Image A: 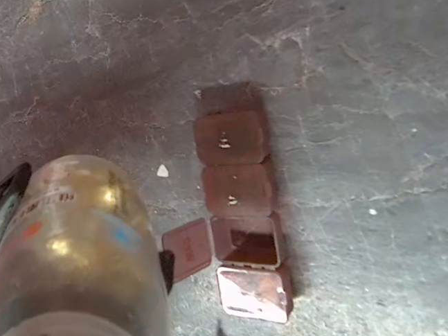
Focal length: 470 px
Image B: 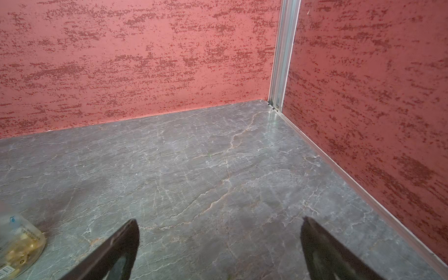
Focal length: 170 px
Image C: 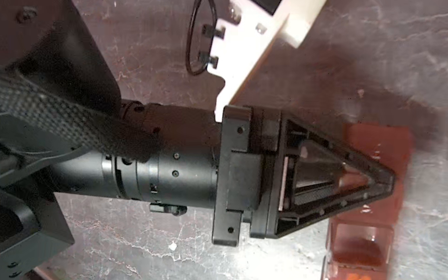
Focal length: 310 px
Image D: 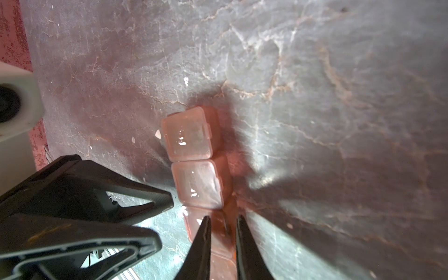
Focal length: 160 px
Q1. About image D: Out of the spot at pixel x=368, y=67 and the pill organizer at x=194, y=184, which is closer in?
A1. the spot at pixel x=368, y=67

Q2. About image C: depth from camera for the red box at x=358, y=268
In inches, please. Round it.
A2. 7 in

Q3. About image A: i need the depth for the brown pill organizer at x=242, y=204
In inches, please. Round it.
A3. 12 in

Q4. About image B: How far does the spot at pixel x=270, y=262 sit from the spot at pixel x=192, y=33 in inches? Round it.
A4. 17 in

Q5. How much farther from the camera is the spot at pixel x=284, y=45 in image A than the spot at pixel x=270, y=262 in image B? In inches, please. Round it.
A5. 4 in

